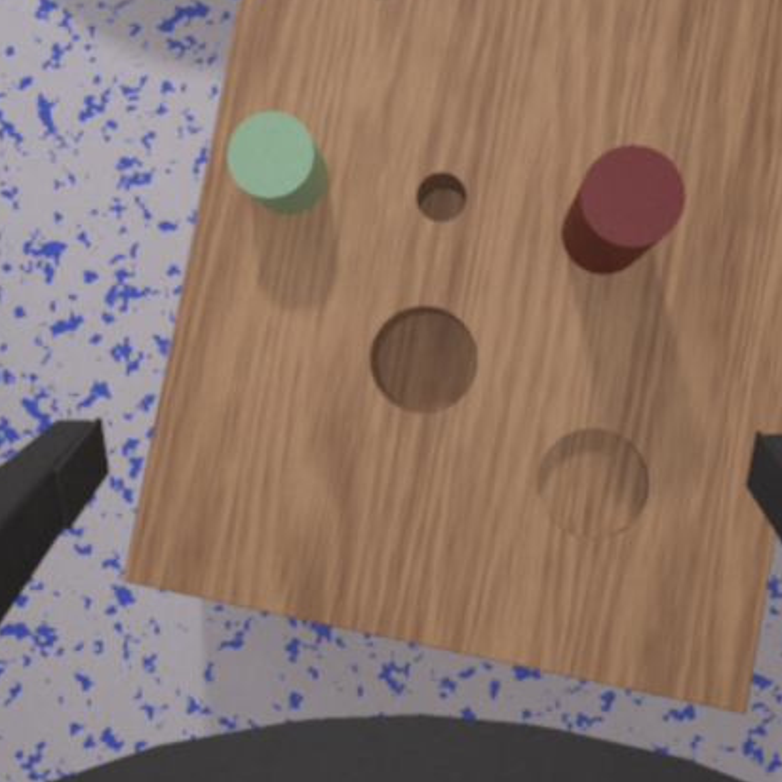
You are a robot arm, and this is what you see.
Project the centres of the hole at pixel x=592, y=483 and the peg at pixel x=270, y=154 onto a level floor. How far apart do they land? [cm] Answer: 10.4 cm
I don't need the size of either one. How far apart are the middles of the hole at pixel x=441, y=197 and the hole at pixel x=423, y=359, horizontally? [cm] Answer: 4.0 cm
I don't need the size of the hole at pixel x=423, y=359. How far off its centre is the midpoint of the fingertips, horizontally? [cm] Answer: 1.8 cm
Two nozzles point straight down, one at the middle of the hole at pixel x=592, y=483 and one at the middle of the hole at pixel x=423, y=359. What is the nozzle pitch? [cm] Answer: 4.9 cm
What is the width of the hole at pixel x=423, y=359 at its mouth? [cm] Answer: 2.6 cm
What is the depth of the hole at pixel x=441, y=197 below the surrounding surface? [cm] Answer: 1.6 cm
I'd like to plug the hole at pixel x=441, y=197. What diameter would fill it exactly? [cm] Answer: 1.2 cm
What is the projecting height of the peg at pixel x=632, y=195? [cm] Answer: 3.7 cm
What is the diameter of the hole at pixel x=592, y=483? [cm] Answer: 2.6 cm
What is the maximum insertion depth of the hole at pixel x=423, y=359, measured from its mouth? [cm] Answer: 1.8 cm
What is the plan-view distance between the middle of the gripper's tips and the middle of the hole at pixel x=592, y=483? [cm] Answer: 3.7 cm
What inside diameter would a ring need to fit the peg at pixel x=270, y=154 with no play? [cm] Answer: 2.0 cm
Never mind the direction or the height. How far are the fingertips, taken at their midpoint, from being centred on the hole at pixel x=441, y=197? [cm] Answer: 5.7 cm
